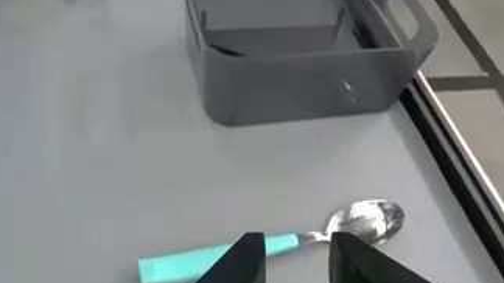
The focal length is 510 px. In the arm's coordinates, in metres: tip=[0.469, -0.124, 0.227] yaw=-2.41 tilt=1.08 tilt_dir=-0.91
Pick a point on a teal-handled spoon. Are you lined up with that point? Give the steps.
Teal-handled spoon: at (279, 246)
Going straight down, the gripper lands: below the image
Offset right in the image ≈ 0.030 m
Offset up in the image ≈ 0.135 m
Image right, in the arm's axes = (cos(yaw), sin(yaw)) = (cos(-2.41), sin(-2.41)) = (-0.744, -0.668)
Image up, in the arm's axes = (-sin(yaw), cos(yaw)) = (0.668, -0.744)
Move = offset right × image right + offset up × image up = 0.030 × (-0.744, -0.668) + 0.135 × (0.668, -0.744) = (0.068, -0.120) m
New position = tip + move = (0.469, -0.124) + (0.068, -0.120) = (0.537, -0.244) m
Length of the move = √(0.068² + (-0.120)²) = 0.138 m
Lined up (within 0.02 m)? 0.138 ≥ 0.02, so no
